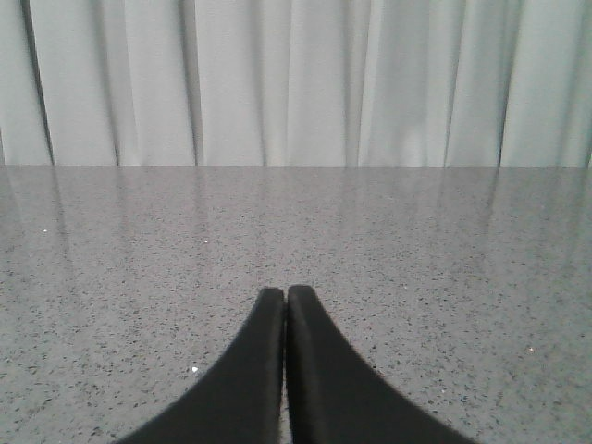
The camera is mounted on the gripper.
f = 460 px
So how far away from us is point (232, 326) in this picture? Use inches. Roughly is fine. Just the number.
13
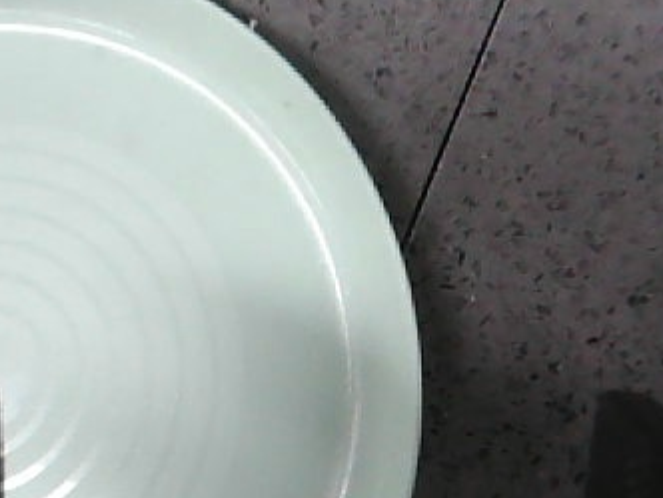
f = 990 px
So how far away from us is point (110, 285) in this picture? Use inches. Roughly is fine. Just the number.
9
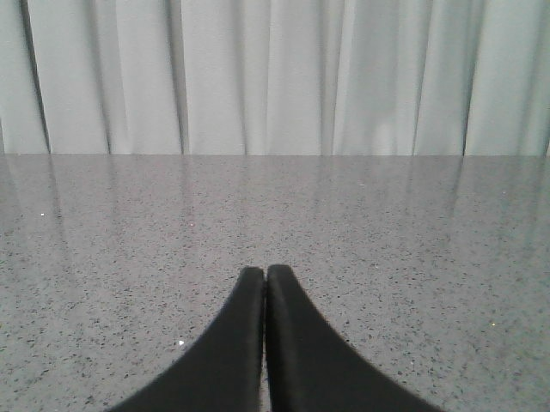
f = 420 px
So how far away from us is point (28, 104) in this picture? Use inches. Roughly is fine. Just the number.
30
